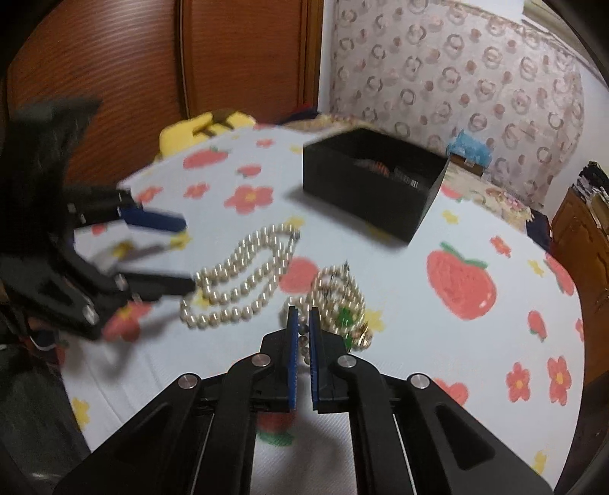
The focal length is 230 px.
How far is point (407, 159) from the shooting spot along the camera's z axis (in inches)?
10.30

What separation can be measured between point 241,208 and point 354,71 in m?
2.22

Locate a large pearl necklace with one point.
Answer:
(240,281)

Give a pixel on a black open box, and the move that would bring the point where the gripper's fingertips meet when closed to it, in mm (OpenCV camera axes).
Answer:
[373, 183], offset (60, -100, 60)

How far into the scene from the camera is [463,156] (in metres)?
1.39

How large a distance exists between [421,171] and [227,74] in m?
0.95

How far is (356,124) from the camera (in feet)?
4.07

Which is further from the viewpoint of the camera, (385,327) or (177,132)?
(177,132)

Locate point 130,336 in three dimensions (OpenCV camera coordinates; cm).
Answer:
(-13.0, 5.9, 13.4)

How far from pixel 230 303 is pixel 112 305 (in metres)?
0.09

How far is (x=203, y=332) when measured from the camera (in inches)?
5.63

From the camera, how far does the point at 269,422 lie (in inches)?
4.22

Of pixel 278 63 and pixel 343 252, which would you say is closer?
pixel 343 252

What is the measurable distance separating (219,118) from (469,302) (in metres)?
0.80

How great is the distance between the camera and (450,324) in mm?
147

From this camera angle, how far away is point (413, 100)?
4.925ft

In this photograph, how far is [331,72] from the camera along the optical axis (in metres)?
1.75

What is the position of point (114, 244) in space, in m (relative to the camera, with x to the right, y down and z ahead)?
(-0.210, -0.014, 0.198)

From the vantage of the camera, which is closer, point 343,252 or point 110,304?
point 110,304
